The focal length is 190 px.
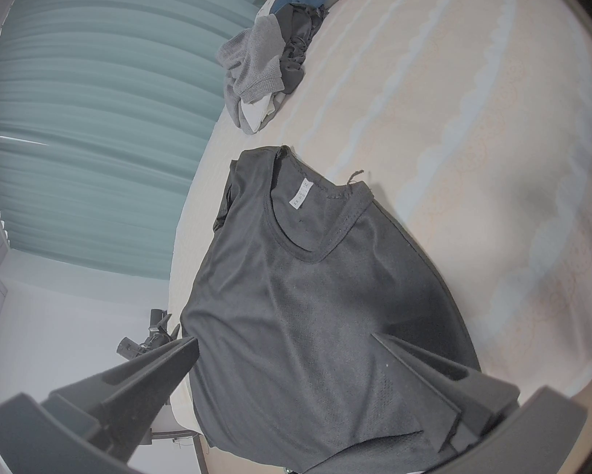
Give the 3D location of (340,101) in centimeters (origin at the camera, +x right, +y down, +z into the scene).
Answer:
(5.1, -14.9, 18.2)

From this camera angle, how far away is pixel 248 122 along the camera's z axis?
0.334 meters

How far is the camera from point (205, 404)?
0.866ft

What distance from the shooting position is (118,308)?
164.2 cm

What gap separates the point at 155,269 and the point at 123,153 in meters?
1.586

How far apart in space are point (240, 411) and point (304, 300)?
18.6cm

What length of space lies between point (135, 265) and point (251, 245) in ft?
8.593

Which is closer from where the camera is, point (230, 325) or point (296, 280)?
point (296, 280)

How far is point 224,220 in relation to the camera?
37.2cm

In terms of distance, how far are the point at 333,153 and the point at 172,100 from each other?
1556 millimetres

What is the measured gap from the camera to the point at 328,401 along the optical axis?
109mm

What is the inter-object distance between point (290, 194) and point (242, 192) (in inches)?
5.39

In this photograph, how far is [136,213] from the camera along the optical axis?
1.497 meters

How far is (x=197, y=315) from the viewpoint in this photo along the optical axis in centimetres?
35.3

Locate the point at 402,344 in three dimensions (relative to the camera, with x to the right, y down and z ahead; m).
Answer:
(0.049, 0.048, 0.072)

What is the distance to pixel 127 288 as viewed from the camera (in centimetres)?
184.6

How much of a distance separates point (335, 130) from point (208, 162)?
798mm

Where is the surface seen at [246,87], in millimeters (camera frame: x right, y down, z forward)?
(-77, -248, 258)

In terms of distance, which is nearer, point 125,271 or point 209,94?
point 209,94

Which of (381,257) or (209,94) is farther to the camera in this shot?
(209,94)

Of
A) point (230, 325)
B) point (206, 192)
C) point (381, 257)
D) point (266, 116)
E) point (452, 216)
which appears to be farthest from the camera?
point (206, 192)

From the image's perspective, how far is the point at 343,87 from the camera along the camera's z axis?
0.594ft

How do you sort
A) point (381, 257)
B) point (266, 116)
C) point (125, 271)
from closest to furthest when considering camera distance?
point (381, 257), point (266, 116), point (125, 271)
